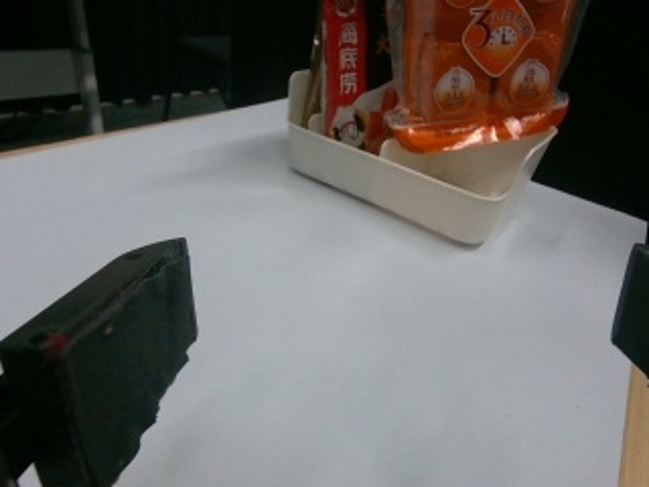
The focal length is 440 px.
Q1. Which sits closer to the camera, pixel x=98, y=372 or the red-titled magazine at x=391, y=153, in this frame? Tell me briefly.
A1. I can't find the red-titled magazine in this picture.

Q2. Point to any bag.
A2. x=481, y=70

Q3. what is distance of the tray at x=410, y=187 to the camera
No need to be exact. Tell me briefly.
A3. The estimated depth of the tray at x=410, y=187 from the camera is 0.37 m.

